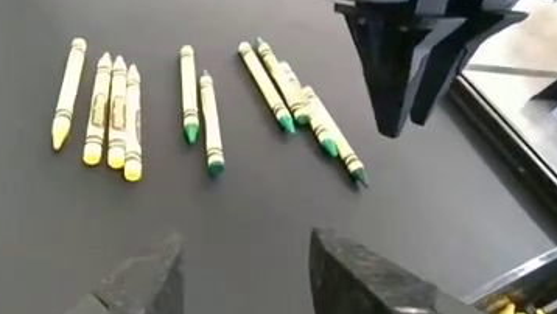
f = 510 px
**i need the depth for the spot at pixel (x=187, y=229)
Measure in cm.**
24.6

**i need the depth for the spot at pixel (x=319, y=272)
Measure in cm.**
9.9

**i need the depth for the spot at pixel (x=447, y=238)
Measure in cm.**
33.3

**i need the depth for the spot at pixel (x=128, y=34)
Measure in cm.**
33.8

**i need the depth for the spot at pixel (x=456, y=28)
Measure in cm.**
29.0

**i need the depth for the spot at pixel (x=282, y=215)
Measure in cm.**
28.2

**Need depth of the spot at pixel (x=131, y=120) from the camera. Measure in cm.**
27.0

